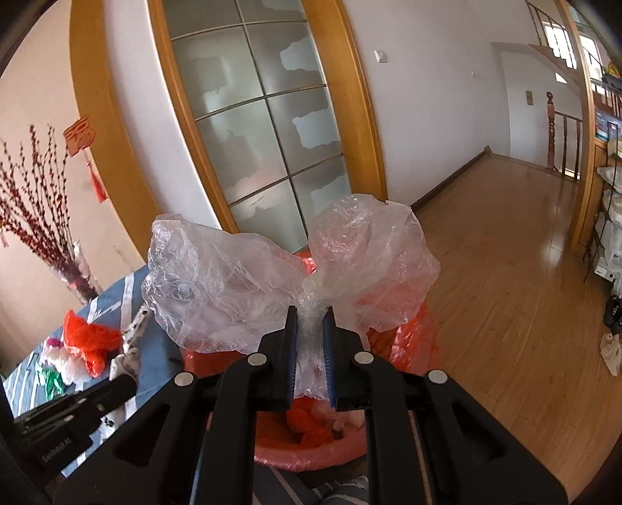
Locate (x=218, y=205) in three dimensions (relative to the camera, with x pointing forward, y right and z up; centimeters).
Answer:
(89.7, -36.7, 19.1)

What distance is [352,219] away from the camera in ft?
0.41

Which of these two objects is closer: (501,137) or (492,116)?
(492,116)

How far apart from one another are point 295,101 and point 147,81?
0.87 metres

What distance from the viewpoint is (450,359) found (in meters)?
0.80

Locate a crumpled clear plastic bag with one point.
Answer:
[233,280]

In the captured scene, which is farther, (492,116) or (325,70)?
(492,116)

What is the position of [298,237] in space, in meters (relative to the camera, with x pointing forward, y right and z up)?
(1.586, -0.079, 0.107)

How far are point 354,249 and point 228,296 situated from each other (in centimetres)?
6.9

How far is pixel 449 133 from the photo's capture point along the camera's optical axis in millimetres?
1768

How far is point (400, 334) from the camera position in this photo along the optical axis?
0.746 ft

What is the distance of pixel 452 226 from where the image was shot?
4.951ft

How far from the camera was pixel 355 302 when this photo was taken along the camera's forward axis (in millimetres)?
115

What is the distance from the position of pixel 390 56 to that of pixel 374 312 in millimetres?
1737

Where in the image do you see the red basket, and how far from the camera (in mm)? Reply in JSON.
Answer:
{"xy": [412, 334], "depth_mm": 209}

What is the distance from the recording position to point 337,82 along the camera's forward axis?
3.882 ft

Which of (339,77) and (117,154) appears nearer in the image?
(117,154)

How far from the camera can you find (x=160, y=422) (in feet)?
0.15

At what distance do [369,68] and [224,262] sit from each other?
150.8cm
